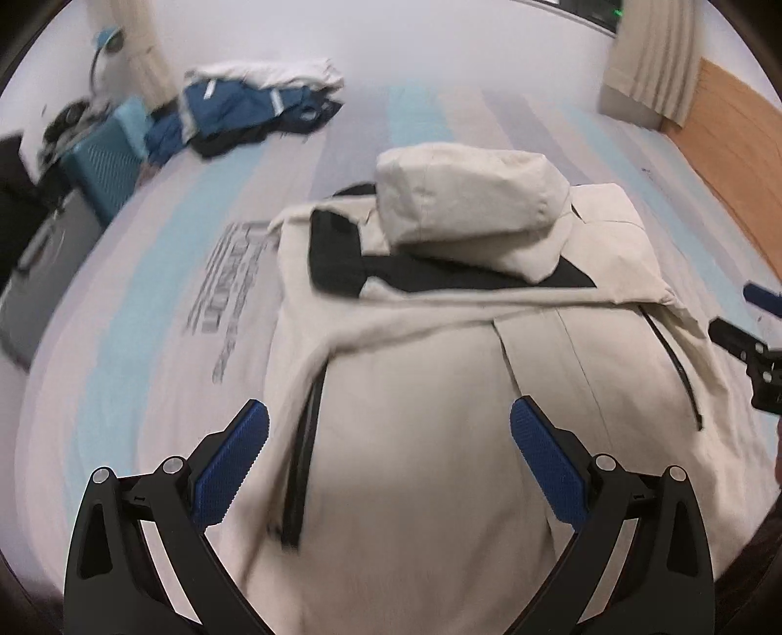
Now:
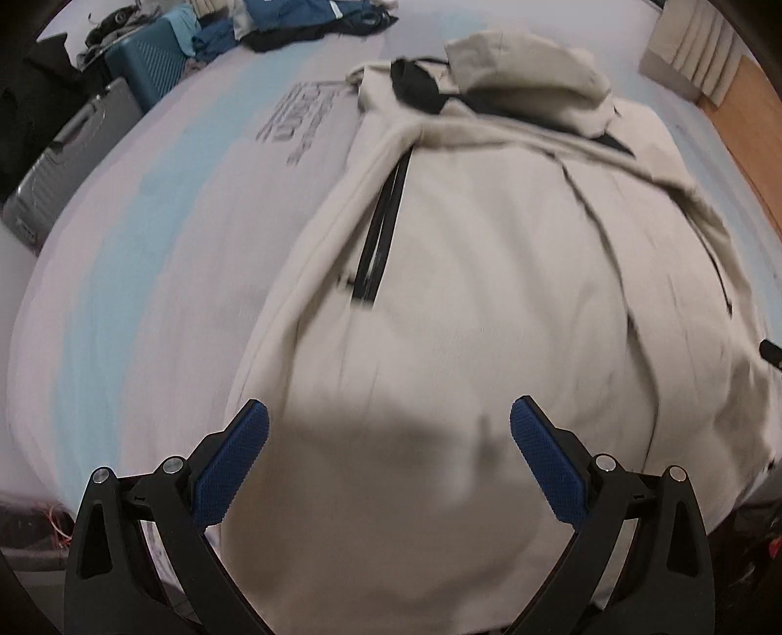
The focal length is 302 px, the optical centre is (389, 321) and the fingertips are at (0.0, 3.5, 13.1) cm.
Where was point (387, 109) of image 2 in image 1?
[299, 306]
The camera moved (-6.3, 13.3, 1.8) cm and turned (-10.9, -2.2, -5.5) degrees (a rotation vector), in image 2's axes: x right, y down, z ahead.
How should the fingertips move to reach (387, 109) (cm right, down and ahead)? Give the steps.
Match in image 1: (299, 306)
Lens distortion: too large to triangulate
Estimated depth ~ 23.7 cm
Right of the camera ~ -0.2 cm
Down from the camera ~ -20.3 cm
Offset = (right, down, depth) - fingertips = (-0.2, -20.3, 23.7) - (0.0, 3.5, 13.1) = (-0.2, -23.8, 10.6) cm
Would the fingertips close on that exact spot? no
